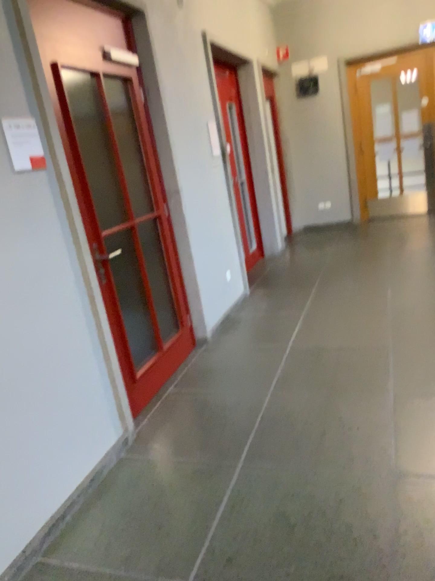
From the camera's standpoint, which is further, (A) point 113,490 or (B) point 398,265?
(B) point 398,265

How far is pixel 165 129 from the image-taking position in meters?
3.37

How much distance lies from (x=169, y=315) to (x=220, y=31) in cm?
299

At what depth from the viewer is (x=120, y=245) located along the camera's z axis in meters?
2.91

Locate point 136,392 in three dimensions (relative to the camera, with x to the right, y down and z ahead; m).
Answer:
(-0.47, 0.63, 2.80)

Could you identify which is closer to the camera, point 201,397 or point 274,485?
point 274,485

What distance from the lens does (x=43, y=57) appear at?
216 cm

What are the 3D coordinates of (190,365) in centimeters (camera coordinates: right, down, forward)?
(-18, 56, 333)

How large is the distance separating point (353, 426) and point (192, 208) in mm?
2082

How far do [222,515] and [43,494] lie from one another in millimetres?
751

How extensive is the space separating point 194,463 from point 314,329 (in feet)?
5.22

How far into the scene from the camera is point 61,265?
222cm

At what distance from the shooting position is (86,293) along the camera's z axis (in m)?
2.38

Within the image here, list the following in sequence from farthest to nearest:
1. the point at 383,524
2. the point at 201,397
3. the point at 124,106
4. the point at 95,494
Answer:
the point at 124,106 > the point at 201,397 > the point at 95,494 > the point at 383,524

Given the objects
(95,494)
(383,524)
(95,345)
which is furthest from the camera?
(95,345)

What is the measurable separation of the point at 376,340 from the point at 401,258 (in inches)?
75.8

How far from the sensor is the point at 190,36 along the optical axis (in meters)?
4.00

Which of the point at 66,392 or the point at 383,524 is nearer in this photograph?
the point at 383,524

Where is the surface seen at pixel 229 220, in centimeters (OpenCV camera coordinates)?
(12, -60, 454)

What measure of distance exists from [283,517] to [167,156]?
2.44 meters

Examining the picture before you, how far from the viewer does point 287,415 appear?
2.54 m

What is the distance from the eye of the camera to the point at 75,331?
228 centimetres

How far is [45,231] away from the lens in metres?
2.13
